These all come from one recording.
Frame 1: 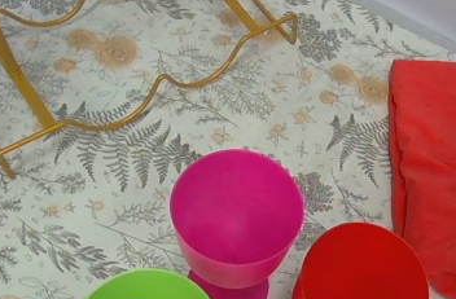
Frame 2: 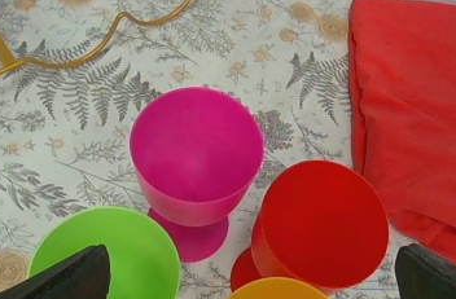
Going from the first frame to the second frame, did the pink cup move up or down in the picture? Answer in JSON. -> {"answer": "up"}
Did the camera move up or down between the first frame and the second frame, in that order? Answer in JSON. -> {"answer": "down"}
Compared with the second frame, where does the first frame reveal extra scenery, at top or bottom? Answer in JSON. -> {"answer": "top"}
